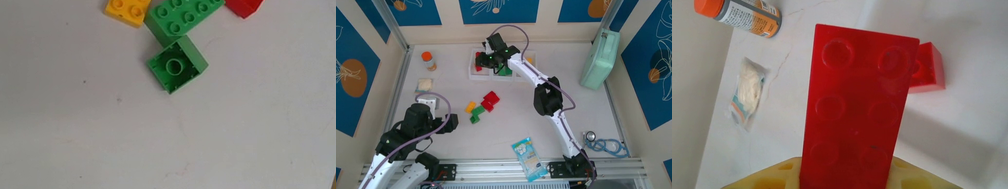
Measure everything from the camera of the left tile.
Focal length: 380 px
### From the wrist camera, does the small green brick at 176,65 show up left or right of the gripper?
Right

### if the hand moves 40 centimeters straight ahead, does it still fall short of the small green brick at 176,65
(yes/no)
No

